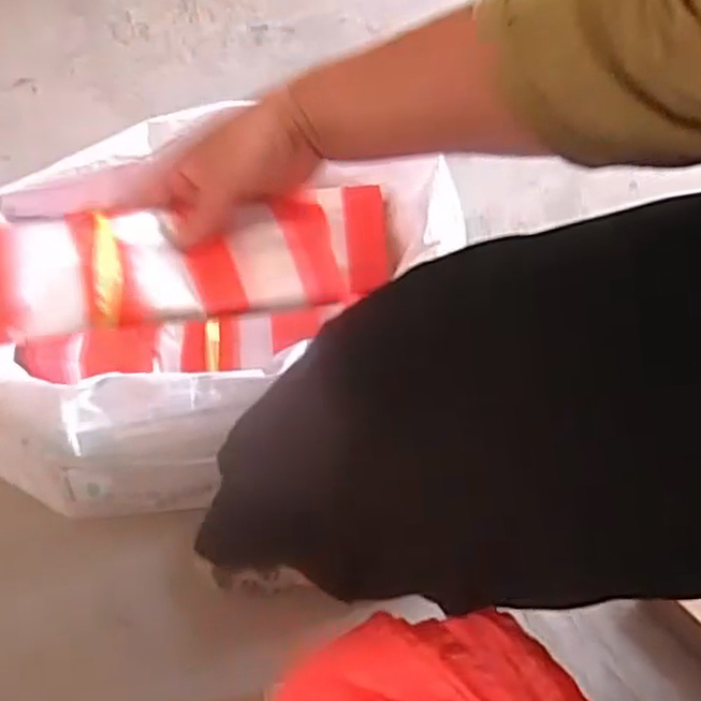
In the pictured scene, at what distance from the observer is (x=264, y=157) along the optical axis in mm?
526

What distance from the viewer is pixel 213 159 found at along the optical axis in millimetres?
535

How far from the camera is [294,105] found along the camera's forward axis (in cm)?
50.3

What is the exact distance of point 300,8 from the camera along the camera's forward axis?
1110mm

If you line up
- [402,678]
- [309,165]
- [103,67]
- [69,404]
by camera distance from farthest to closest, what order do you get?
[103,67]
[69,404]
[309,165]
[402,678]

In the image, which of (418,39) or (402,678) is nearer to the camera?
(402,678)

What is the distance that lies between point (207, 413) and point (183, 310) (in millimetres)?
134

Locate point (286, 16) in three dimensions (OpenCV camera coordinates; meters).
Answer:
(-0.087, -0.447, 1.107)

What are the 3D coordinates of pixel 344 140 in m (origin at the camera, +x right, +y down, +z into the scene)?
(-0.005, -0.130, 0.515)

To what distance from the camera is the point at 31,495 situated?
0.816m

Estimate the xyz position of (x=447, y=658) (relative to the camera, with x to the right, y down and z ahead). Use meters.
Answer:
(0.040, 0.129, 0.353)

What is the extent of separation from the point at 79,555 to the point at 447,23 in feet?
1.988

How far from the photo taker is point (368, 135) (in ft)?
1.674

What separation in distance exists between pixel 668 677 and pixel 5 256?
0.670 meters

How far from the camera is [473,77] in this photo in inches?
18.58

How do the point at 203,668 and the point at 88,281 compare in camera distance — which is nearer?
the point at 88,281

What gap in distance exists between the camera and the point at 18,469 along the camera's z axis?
2.662 ft

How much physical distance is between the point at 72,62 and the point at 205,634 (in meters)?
0.733

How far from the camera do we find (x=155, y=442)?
2.053 feet

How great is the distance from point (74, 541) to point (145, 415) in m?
0.265

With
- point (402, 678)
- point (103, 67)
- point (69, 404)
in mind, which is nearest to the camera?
point (402, 678)

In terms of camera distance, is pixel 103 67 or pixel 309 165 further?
pixel 103 67

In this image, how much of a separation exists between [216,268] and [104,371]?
181mm
